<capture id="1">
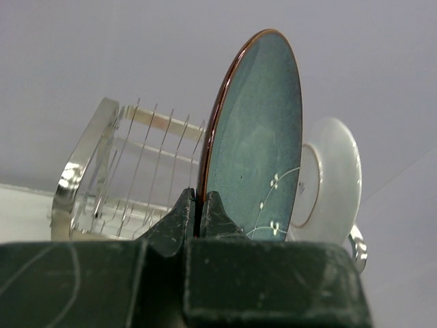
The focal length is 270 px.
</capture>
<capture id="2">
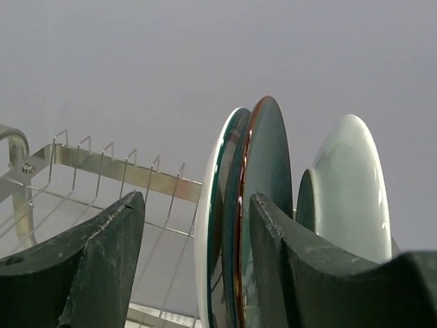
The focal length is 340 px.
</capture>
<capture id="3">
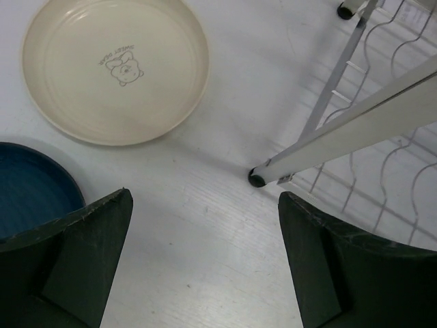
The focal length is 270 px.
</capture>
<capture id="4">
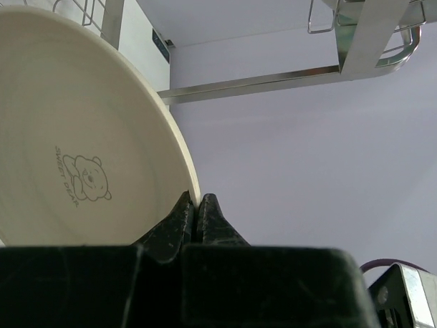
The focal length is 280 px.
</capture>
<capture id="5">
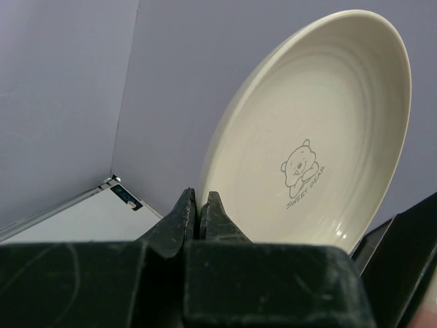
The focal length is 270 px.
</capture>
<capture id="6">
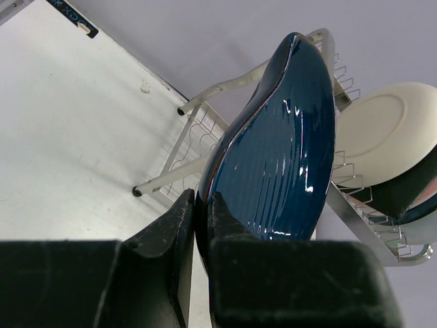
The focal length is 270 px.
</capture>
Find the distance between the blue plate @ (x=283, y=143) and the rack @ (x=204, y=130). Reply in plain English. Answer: approx 0.601 m
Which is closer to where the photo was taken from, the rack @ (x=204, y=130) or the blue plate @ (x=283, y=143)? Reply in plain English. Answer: The blue plate is the nearer one.
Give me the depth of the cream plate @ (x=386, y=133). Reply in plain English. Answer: The cream plate @ (x=386, y=133) sits about 0.374 m away.
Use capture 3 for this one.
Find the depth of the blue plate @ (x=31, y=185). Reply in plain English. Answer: 0.269 m.
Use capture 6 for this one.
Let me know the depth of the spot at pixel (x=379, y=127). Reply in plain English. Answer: It's about 0.389 m away.
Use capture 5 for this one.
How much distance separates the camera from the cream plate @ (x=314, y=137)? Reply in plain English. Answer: Maybe 0.185 m.
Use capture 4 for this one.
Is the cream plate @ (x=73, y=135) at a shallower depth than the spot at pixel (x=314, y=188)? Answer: yes
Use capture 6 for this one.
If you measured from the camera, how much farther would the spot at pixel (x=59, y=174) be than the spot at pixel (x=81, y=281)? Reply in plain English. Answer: It's 0.439 m deeper.
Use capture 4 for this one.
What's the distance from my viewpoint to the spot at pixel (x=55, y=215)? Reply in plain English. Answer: 0.190 m from the camera.
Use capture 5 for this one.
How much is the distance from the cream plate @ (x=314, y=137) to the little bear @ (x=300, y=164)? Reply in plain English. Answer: About 0.021 m, straight-line.
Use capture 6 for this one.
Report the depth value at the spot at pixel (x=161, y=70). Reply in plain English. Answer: That's 0.706 m.
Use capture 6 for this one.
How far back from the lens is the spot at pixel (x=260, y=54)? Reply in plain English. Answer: It's 0.611 m away.
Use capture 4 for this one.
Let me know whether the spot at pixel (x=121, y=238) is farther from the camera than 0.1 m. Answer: yes
